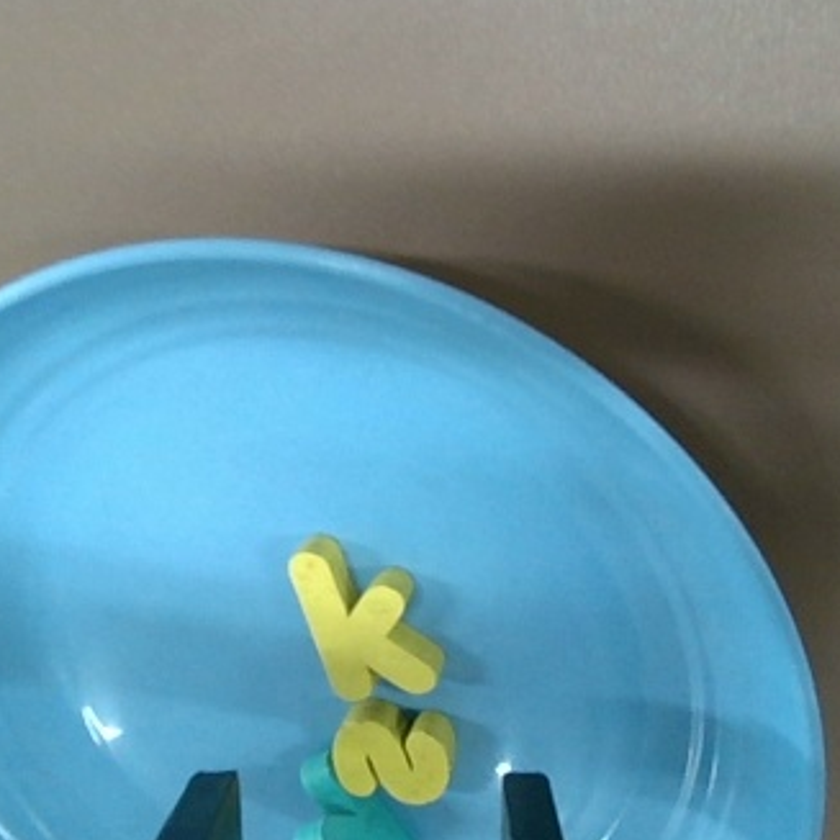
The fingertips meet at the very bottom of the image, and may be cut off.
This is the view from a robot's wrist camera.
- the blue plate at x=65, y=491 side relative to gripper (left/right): Left
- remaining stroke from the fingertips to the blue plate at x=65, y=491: 0.04 m
